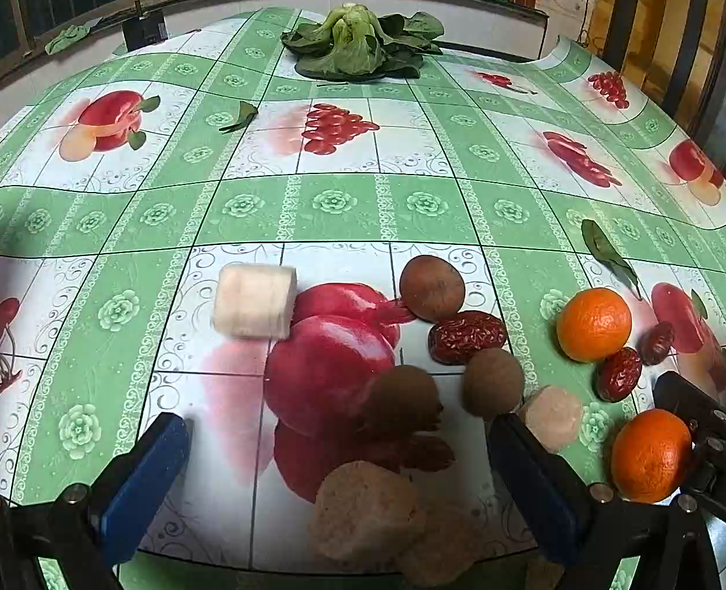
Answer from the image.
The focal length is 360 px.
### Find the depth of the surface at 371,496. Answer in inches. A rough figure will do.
3

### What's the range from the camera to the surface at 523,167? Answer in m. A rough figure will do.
0.23

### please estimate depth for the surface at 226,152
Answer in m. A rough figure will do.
0.22

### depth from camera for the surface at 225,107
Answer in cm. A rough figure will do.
26

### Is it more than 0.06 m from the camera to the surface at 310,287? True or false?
True.

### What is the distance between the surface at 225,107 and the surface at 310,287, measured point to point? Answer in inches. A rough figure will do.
9

